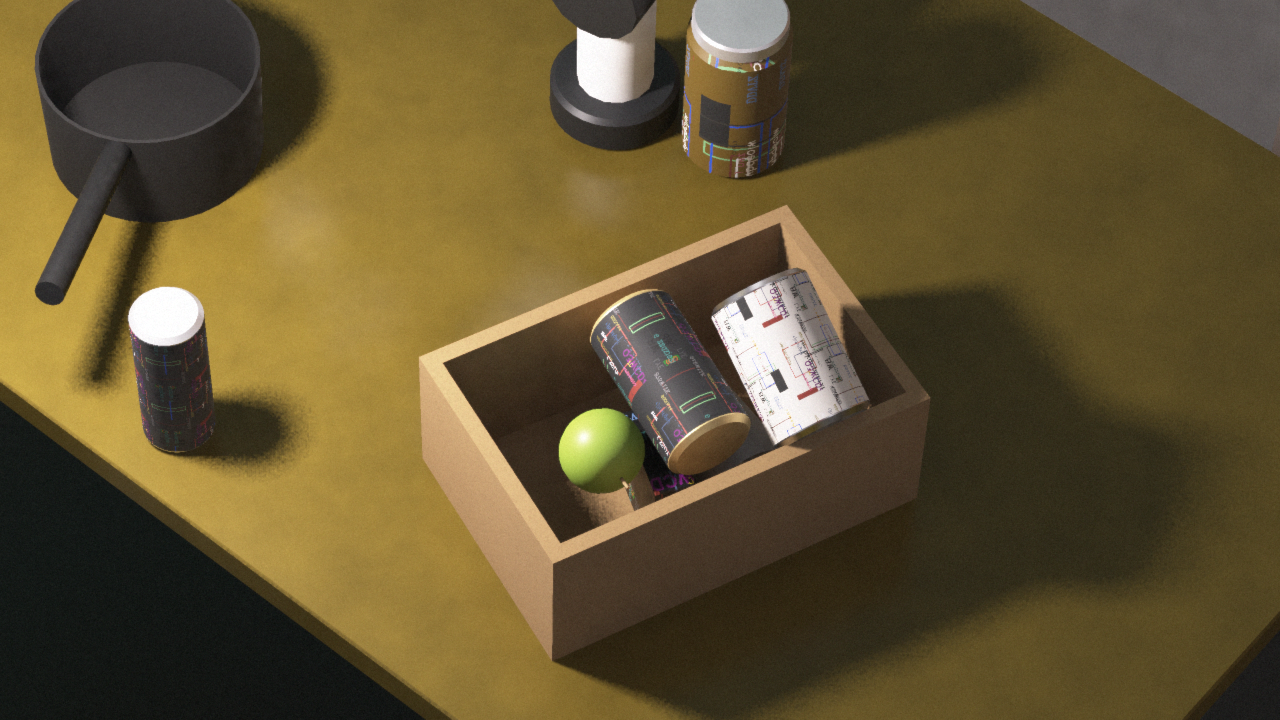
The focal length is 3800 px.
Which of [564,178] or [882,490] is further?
[564,178]

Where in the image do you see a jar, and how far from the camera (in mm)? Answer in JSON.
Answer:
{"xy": [736, 85], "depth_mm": 2846}

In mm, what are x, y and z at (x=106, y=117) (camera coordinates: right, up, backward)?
(-415, 189, -2954)

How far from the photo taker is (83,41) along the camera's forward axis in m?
2.939

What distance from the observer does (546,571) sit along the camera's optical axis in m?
2.587

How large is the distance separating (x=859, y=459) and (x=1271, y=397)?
349mm

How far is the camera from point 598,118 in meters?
2.925

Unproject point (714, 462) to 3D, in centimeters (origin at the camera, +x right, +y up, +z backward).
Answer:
(5.2, -7.2, -266.3)

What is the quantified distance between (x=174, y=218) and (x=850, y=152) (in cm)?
52.5

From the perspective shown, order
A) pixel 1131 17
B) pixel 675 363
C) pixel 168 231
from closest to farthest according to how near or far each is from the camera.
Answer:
1. pixel 675 363
2. pixel 168 231
3. pixel 1131 17

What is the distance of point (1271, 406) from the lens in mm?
2813

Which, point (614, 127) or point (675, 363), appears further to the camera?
point (614, 127)

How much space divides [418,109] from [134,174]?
247 mm

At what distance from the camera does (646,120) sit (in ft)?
9.611

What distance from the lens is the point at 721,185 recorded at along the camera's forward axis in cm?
293.2

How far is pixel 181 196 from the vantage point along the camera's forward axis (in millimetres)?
2877

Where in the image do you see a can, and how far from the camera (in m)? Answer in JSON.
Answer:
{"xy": [789, 357], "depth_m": 2.617}

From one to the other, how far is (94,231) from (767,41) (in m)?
0.516

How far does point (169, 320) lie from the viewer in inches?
105.03
